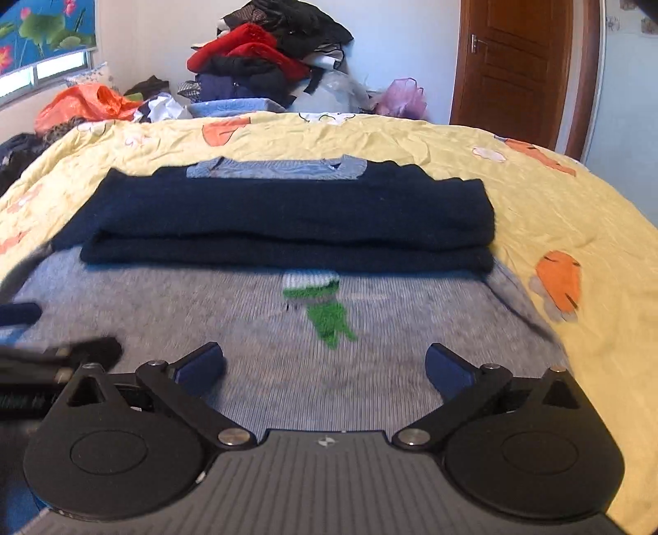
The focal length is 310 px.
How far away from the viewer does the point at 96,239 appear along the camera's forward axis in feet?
0.640

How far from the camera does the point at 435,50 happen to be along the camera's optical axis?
1580 mm

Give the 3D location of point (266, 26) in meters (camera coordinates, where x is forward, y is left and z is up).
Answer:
(1.247, 0.324, 1.372)

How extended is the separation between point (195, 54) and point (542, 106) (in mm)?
2392

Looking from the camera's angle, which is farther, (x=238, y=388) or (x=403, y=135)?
(x=403, y=135)

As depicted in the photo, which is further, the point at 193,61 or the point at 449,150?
the point at 193,61

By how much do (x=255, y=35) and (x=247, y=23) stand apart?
9.1 cm

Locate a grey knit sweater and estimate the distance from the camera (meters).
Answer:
(255, 329), 0.153 meters

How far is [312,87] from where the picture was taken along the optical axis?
1512 millimetres

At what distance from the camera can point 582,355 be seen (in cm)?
13.1

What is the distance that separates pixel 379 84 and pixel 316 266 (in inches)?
84.82

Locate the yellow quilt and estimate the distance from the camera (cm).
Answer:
(555, 214), 26.8 cm

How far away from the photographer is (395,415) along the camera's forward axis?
0.117m

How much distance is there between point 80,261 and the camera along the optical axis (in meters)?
0.194

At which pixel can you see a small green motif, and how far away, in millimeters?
(326, 313), 163 millimeters

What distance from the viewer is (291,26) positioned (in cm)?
133.6

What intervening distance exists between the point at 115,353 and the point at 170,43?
9.265 ft

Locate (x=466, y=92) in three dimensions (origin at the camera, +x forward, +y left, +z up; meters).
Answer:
(1.689, -0.985, 1.276)

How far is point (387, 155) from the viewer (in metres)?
0.365

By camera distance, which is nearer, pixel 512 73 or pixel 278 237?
pixel 278 237
